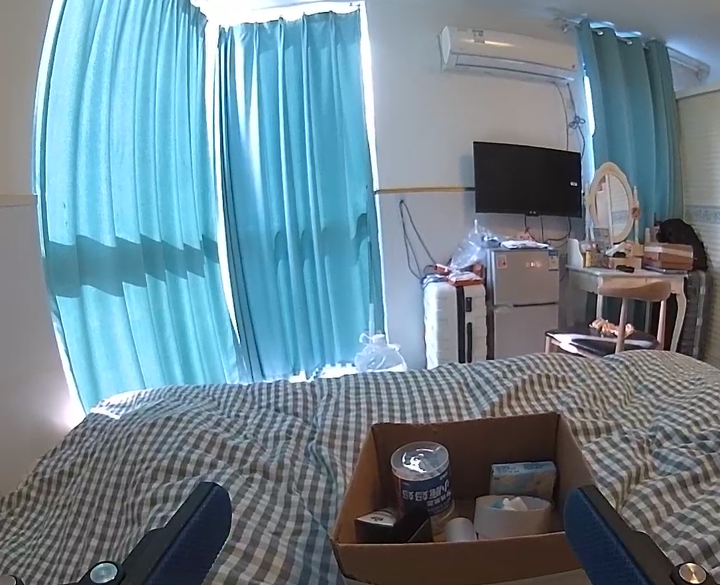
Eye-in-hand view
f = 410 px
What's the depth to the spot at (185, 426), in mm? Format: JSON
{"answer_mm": 547}

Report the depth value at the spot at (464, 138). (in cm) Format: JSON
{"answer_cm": 230.2}

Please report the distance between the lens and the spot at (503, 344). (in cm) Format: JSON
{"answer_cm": 207.8}

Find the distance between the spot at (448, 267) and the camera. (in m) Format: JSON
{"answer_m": 2.272}

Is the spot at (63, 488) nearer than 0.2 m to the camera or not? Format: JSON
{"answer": false}

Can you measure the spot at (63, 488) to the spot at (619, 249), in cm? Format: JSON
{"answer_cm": 276.5}

